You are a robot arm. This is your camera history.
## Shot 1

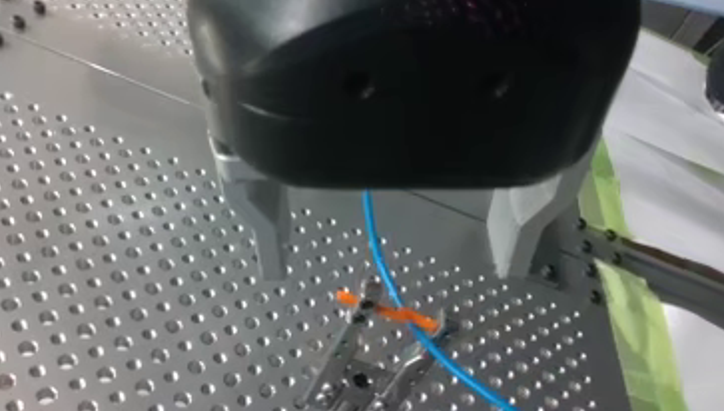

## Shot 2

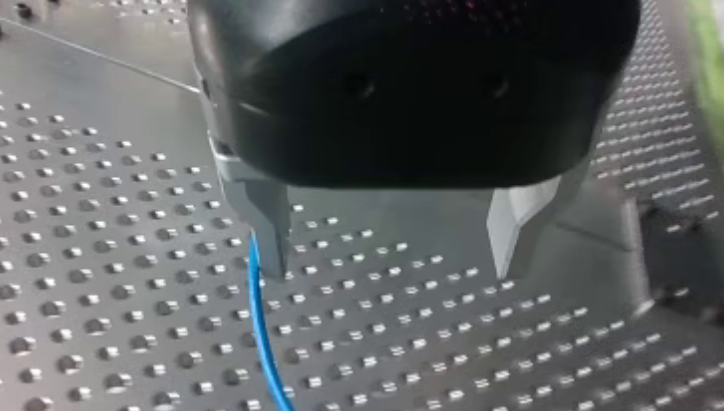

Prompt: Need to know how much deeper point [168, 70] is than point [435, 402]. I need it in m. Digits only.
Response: 0.134

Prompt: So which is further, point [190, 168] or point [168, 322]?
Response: point [190, 168]

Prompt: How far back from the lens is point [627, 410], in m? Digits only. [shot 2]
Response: 0.281

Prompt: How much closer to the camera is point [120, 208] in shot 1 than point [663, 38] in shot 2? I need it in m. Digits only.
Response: 0.277

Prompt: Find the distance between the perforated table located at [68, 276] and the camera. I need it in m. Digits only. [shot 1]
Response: 0.334

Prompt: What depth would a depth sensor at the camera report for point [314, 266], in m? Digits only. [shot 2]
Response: 0.301

